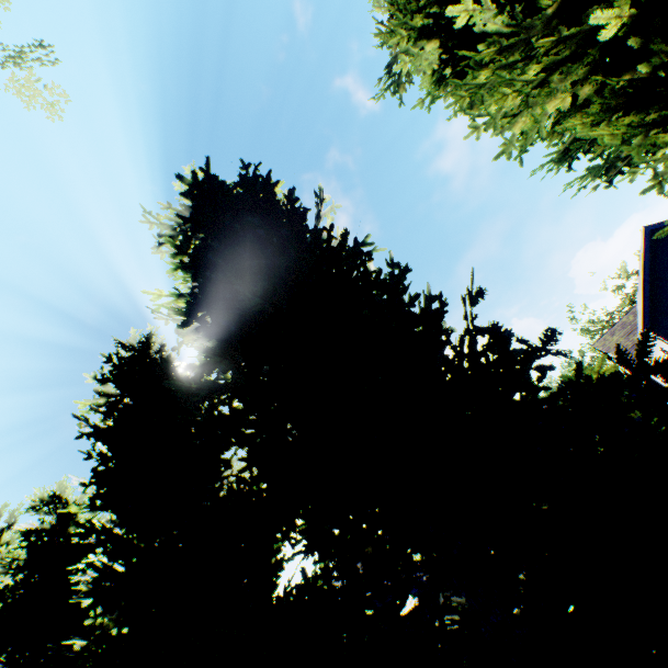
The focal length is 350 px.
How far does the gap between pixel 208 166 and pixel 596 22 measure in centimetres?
511

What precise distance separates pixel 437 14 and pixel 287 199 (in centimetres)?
450

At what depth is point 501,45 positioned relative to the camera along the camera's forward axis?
5.05m

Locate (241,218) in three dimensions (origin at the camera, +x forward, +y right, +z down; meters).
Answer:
(5.55, -1.48, -1.81)

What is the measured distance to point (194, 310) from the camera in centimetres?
446

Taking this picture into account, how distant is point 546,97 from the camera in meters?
5.12

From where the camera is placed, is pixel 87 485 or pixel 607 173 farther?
pixel 87 485

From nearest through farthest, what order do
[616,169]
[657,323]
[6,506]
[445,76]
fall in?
1. [616,169]
2. [445,76]
3. [6,506]
4. [657,323]

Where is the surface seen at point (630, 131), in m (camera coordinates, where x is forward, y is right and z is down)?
(4.26, 3.50, -2.41)

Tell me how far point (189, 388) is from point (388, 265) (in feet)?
11.5

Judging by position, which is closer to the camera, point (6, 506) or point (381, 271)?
point (381, 271)

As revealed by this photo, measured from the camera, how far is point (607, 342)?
3450 cm

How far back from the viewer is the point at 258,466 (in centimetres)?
412

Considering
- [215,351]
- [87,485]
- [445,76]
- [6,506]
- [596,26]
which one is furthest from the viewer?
[6,506]

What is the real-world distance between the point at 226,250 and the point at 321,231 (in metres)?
1.70

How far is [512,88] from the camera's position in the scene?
5.61 m

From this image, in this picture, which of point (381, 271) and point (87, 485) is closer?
point (381, 271)

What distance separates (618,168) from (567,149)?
32.7 inches

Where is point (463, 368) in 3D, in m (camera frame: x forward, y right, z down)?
(2.70, 0.98, 0.26)

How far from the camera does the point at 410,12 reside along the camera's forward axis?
24.4 ft

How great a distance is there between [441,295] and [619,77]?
3.91 metres

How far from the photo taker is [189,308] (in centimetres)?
444

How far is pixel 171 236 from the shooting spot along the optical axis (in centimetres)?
699
